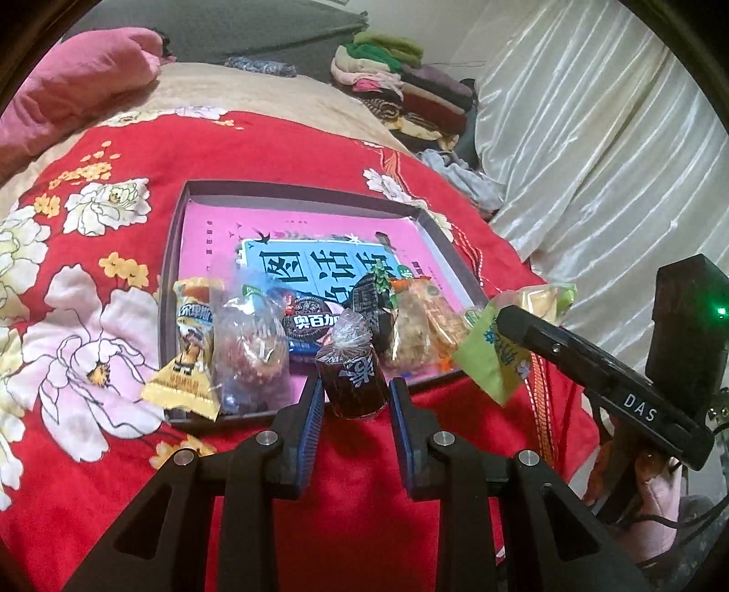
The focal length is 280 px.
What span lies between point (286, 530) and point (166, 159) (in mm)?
401

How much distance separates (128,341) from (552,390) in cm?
45.2

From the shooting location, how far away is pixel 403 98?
1307 mm

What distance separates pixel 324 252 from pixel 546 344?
0.208 meters

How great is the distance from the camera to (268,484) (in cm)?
6.3

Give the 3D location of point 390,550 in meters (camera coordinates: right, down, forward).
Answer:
(0.020, 0.153, 0.132)

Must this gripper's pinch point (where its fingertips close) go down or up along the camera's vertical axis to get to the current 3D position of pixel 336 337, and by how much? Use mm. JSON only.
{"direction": "up", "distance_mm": 24}

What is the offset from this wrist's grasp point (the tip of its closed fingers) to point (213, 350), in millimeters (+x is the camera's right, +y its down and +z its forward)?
(-77, -14, 4)

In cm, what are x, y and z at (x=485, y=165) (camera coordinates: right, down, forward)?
(80.9, -94.1, 149.9)

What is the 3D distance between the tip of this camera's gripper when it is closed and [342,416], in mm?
20

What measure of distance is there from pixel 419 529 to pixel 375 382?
13.1cm

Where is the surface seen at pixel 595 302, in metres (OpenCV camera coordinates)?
(1.199, -0.049, 1.059)

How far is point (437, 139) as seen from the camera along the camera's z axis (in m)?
1.481

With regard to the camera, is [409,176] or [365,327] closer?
[365,327]

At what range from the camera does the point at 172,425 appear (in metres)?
0.109

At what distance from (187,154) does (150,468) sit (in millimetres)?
365

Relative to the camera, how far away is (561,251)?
126.5cm

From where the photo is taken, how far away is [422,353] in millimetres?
209

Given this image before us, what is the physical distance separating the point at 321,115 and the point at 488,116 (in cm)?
136.2

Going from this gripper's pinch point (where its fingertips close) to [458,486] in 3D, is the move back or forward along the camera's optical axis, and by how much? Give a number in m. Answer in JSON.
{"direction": "back", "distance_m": 0.073}

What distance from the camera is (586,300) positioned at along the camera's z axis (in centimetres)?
110.4

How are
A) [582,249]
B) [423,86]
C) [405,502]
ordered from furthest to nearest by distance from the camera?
[423,86] > [582,249] > [405,502]

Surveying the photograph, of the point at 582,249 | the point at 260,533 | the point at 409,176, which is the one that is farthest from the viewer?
the point at 582,249

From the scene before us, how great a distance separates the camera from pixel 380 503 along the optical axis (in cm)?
15.3

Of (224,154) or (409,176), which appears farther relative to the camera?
(409,176)

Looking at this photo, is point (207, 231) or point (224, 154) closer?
point (207, 231)

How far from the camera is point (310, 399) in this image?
100mm
